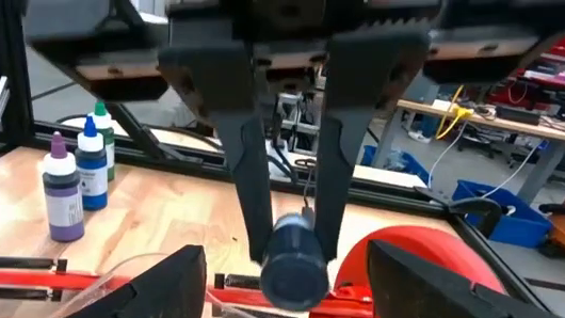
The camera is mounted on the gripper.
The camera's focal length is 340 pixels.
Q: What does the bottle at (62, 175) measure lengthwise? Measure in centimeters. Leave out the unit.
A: 12
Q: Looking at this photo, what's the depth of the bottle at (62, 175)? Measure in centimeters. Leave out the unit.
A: 35
